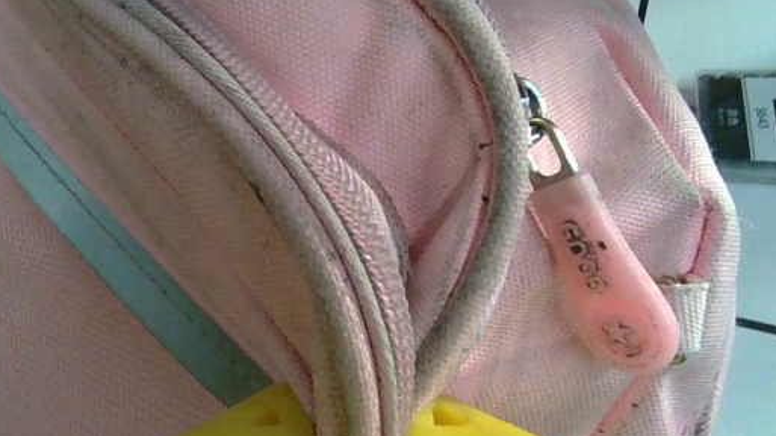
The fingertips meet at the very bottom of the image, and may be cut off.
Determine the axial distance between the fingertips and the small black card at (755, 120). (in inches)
7.1 inches.

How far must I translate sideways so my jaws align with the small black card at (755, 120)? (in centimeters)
18.8 centimeters to the right.

